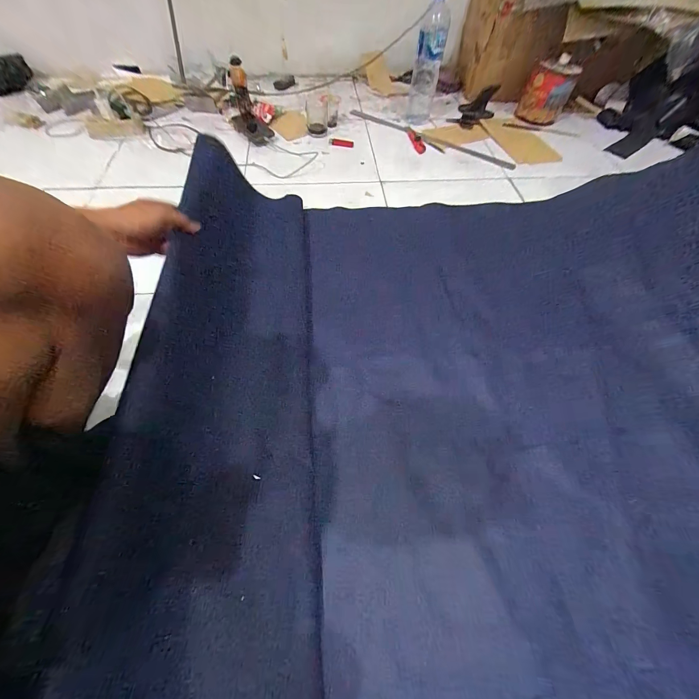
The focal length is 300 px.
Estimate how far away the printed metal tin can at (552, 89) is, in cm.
101.9
